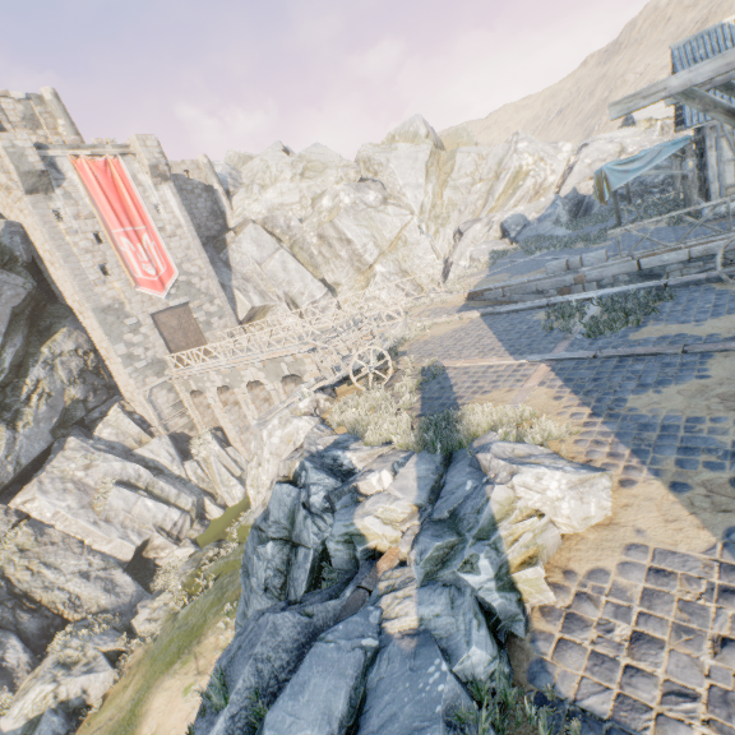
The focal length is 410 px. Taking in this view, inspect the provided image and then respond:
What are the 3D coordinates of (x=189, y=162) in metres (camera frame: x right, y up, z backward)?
(-14.40, 16.65, -33.93)

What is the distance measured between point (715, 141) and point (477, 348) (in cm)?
1280

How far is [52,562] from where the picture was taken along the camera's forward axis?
19447 mm

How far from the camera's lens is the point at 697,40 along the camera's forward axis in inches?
591

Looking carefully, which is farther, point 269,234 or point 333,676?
point 269,234

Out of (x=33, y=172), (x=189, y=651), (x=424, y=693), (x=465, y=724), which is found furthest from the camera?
(x=33, y=172)

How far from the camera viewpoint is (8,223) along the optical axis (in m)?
23.2

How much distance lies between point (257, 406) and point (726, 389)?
2231 centimetres

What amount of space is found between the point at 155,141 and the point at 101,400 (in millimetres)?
17503

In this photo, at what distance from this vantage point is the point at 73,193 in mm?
24256

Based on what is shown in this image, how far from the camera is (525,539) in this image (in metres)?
4.07

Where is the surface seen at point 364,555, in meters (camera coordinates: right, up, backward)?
(-0.03, -2.40, -5.18)

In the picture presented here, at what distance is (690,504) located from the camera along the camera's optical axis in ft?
13.6

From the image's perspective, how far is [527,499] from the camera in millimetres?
4433

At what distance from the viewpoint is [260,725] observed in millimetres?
3425

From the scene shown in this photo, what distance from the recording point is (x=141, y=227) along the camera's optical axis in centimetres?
2697

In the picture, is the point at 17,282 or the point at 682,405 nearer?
the point at 682,405

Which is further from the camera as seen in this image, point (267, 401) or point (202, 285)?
point (202, 285)

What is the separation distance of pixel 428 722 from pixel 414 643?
0.71m

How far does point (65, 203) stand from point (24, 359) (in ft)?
29.8

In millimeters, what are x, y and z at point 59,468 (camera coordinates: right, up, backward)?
(-15933, -5281, -21616)

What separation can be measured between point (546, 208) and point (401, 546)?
29278mm

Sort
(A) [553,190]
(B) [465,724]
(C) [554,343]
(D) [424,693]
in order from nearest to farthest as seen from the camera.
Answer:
(B) [465,724], (D) [424,693], (C) [554,343], (A) [553,190]
